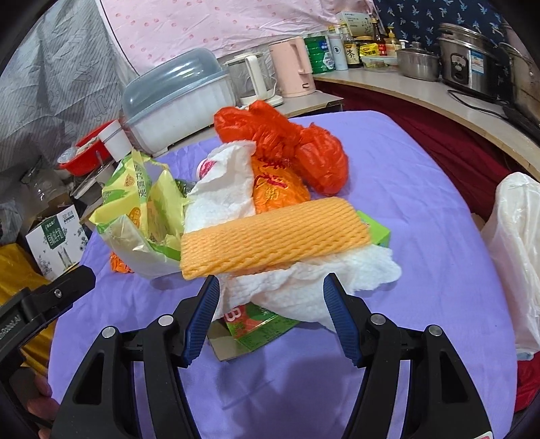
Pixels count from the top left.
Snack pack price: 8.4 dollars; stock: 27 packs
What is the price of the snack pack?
The snack pack costs 8.4 dollars.
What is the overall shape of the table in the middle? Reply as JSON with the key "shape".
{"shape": "oval"}
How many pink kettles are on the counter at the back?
One
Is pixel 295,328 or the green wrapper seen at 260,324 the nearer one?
the green wrapper seen at 260,324
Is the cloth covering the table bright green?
No, it isn't.
